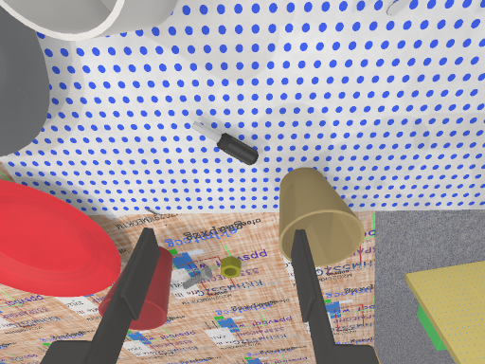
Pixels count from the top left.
Operator question: is the bolt near <198, 277> on the right of the gripper?
=> no
From the wrist camera, does the plate near <52, 245> show up left or right of the gripper?
=> left
What's the depth of the screwdriver near <229, 144> in this frame? In metres, please.
=> 0.256
